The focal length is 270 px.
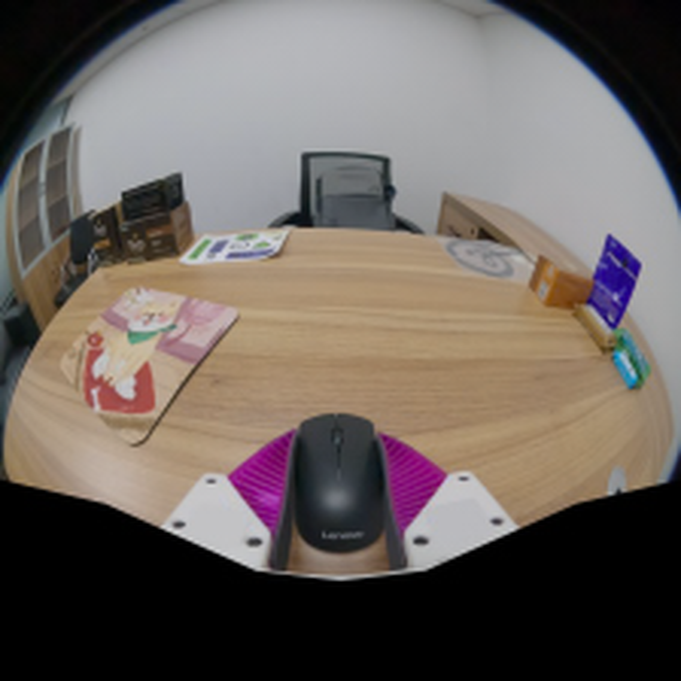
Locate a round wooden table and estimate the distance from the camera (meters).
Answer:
(381, 329), 0.302 meters

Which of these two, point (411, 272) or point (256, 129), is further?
point (256, 129)

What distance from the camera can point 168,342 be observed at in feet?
0.868

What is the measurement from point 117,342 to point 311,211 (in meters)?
1.075

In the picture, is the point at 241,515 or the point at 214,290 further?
the point at 214,290

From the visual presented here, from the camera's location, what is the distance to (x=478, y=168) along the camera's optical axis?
1.285 m

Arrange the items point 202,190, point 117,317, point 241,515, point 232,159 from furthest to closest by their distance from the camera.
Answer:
point 202,190 > point 232,159 > point 117,317 > point 241,515

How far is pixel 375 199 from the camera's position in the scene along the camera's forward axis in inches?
40.00

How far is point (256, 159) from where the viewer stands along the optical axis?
1290 millimetres

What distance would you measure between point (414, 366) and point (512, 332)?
0.571 feet

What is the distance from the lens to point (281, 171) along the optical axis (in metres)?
1.358

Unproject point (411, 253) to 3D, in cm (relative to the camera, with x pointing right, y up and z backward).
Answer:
(13.3, 16.0, -47.0)

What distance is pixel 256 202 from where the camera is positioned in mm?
1477

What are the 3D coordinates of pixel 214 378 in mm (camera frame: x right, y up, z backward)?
(-123, -38, -237)

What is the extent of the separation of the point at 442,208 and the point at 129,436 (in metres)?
1.468

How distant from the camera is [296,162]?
52.10 inches

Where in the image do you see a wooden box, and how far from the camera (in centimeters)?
(500,232), 72.2 centimeters

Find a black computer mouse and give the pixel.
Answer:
(338, 487)

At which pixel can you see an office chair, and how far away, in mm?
(360, 190), 1010 mm

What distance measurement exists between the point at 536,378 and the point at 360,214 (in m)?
0.951

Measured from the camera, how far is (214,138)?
1.142 metres

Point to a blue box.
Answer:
[615,281]
